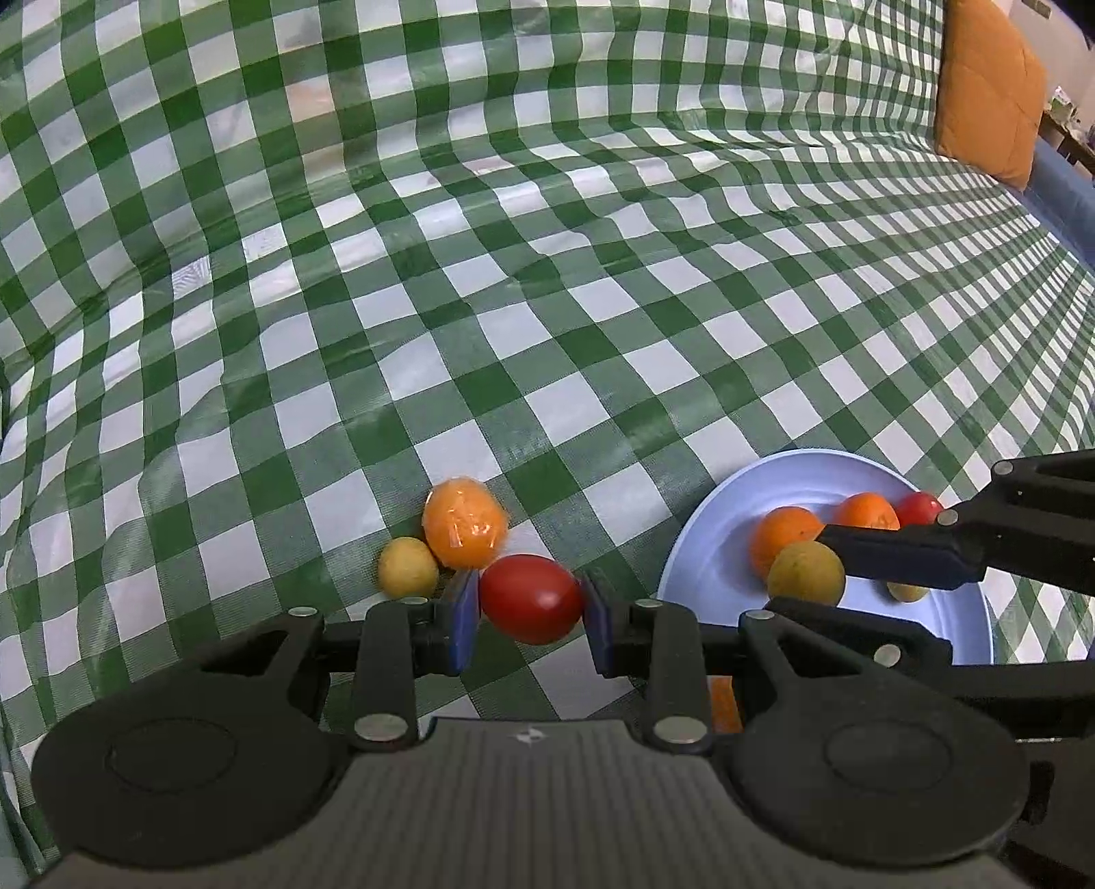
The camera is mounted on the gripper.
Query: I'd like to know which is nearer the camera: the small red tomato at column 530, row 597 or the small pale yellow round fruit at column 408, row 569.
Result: the small red tomato
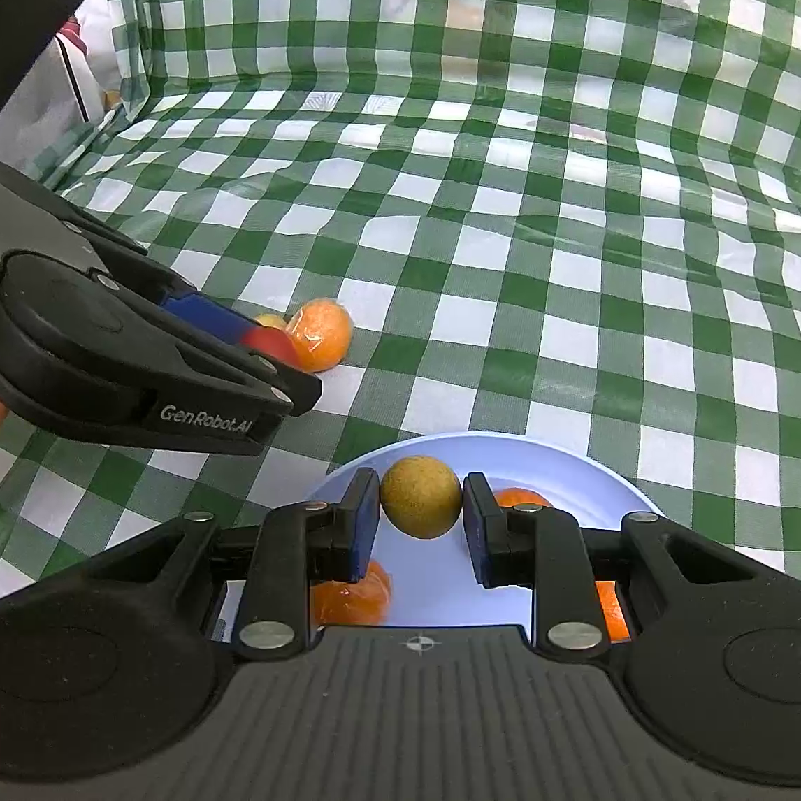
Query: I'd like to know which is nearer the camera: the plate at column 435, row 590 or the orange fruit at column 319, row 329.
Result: the plate
